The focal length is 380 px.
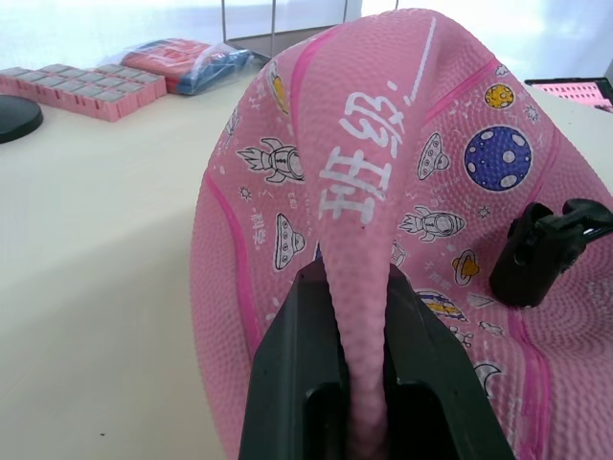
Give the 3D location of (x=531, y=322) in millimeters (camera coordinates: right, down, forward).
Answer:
(78, 32, 132)

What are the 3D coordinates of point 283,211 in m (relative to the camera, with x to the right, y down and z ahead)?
(-0.008, -0.007, 0.123)

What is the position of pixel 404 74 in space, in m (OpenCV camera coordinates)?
(0.023, -0.037, 0.088)

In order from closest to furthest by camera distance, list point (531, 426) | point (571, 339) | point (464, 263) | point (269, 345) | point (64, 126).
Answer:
point (269, 345)
point (531, 426)
point (571, 339)
point (464, 263)
point (64, 126)

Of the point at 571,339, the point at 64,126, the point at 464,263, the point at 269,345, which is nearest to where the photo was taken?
the point at 269,345

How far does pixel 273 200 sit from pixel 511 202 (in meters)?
0.091

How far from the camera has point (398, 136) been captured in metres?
0.076

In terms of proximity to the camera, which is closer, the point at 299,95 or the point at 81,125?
the point at 299,95

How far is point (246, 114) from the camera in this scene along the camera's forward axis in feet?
0.414

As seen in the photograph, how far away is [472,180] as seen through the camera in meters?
0.146

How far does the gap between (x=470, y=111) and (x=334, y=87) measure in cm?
8.4

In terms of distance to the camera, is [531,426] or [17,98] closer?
[531,426]

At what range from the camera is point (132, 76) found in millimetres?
433

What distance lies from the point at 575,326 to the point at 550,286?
1.5 cm

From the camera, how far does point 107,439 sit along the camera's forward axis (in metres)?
0.146

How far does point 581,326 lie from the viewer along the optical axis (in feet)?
0.413

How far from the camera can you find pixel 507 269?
0.139 meters

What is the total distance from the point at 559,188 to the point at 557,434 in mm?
93

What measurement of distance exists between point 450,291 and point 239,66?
48.3 centimetres

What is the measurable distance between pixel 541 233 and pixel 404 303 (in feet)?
0.287

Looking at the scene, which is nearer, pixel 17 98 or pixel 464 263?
pixel 464 263

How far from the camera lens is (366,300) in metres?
0.062

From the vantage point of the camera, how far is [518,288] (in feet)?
0.448
